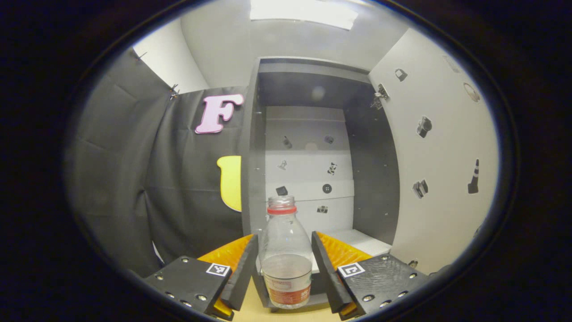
Relative to the camera, the point at <192, 226> sits at a depth of 581 mm.
The open dark cabinet seen at <312, 170> is at a depth of 565 mm.
The estimated depth of the white shelf seen at <358, 239> from the camera is 396 mm.
